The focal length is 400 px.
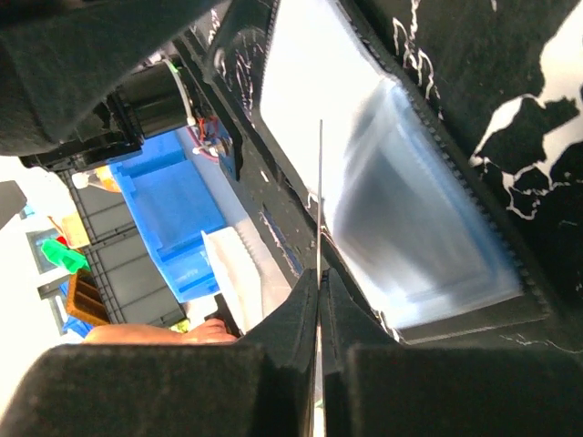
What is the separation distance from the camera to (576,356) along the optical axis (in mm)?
104

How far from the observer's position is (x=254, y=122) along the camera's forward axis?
0.275 m

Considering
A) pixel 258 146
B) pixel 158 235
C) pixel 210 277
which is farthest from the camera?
pixel 210 277

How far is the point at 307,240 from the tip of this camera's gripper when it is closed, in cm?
14.5

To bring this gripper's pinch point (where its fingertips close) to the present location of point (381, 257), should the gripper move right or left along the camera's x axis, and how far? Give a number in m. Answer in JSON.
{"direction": "right", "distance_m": 0.030}

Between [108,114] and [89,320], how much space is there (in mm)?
2007

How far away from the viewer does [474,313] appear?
5.42 inches

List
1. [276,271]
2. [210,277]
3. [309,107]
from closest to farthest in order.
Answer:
[309,107], [276,271], [210,277]

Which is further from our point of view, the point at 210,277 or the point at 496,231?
the point at 210,277

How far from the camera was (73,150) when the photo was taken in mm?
331

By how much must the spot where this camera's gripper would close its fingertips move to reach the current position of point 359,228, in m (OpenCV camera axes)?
(0.021, -0.016, 0.036)

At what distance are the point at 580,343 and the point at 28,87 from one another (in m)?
0.141

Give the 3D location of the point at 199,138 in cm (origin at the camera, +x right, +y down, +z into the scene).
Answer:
(-9.1, -8.0, 40.7)

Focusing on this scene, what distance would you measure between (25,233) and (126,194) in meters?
3.044

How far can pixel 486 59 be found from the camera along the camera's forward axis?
92 millimetres

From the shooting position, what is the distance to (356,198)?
17.4cm

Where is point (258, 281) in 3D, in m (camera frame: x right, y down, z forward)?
(-0.043, 0.085, 0.532)

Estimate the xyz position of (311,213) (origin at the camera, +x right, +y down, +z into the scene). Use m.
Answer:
(0.013, -0.003, 0.252)

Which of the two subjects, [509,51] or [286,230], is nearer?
[509,51]

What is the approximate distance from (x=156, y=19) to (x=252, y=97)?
0.151m

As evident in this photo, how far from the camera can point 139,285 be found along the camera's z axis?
7.457 ft

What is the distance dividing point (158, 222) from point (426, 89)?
51.7 cm

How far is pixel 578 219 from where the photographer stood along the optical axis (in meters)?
0.087

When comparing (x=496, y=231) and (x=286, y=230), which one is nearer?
(x=496, y=231)

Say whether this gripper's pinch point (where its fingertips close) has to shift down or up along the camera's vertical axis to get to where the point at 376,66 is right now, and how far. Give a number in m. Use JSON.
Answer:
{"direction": "up", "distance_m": 0.071}

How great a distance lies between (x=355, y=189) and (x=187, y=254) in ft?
1.485

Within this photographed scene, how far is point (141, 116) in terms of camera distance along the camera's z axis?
36.8cm
